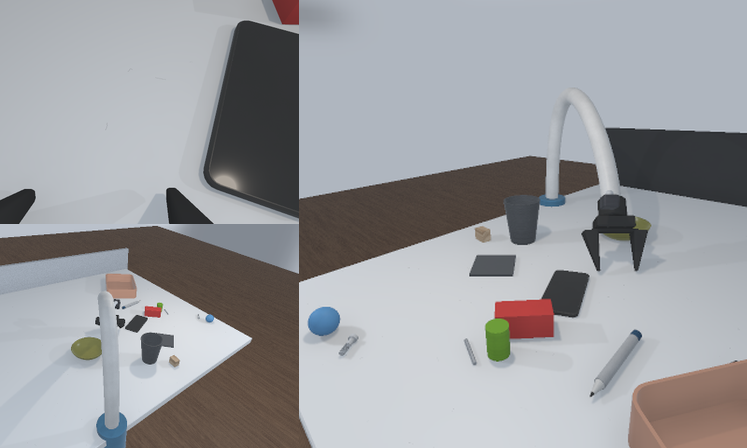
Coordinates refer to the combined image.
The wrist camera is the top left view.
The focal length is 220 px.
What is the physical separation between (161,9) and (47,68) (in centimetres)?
10.9

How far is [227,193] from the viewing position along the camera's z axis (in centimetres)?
12.1

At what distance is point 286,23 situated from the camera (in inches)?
7.45

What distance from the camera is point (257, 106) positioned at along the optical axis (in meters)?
0.142

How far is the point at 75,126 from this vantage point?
0.139 m

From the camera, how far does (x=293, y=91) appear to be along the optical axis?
14.9 centimetres

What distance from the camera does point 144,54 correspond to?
0.168 meters

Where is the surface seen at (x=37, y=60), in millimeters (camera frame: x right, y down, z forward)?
(-83, -38, 161)

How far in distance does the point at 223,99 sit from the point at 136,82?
2.42 inches

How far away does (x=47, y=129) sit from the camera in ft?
0.451

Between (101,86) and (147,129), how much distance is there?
46 mm

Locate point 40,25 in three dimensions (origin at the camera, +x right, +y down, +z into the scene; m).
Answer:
(-0.089, -0.070, 0.177)

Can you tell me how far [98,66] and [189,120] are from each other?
0.077 metres

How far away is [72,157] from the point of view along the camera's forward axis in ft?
0.428

